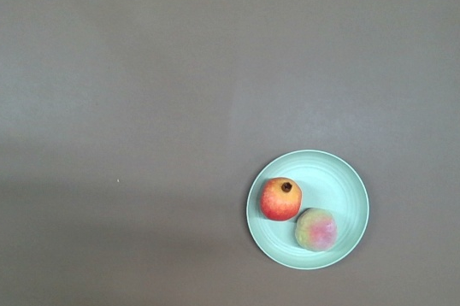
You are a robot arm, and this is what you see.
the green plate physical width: 22.7cm
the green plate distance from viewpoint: 62.3cm
